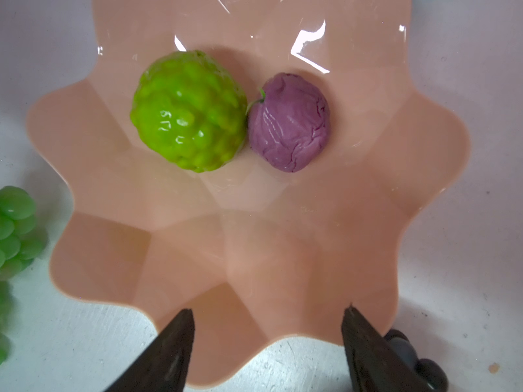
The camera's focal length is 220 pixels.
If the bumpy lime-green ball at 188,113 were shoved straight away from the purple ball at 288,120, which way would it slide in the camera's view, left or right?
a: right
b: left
b
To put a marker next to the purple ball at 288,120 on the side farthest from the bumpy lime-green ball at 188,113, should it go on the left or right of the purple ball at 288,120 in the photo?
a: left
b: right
b
